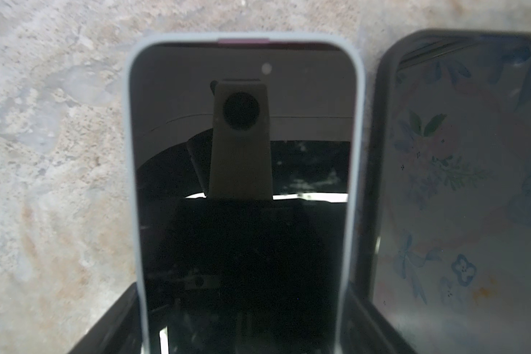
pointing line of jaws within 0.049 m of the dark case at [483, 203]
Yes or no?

No

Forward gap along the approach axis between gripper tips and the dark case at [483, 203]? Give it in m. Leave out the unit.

0.009

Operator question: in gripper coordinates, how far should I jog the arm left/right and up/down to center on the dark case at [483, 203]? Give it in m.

right: 0.089; up: 0.034

